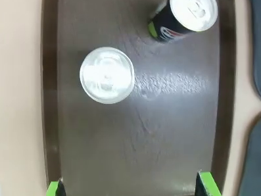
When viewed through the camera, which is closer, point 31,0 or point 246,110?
point 31,0

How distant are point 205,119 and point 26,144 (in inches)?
11.23

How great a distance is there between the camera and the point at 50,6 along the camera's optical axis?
0.999 feet

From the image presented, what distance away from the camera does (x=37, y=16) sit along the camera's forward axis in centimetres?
31.4

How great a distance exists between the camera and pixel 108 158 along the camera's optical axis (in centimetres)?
35.5

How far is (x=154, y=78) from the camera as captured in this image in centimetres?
34.9

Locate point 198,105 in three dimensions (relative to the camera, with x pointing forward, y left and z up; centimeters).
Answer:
(36.4, -10.8, -1.1)

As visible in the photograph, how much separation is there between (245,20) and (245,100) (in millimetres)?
138

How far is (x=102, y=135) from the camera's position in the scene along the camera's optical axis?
1.147ft

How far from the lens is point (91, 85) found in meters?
0.22

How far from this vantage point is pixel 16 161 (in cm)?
33.8

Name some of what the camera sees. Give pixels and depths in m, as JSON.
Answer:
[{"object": "brown tray", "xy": [140, 140], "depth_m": 0.358}]

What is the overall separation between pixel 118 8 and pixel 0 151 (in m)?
0.29

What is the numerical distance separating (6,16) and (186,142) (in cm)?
34.0

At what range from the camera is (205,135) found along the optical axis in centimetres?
37.3

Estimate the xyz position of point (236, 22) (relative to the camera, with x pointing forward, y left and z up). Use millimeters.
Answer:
(338, -166, 121)
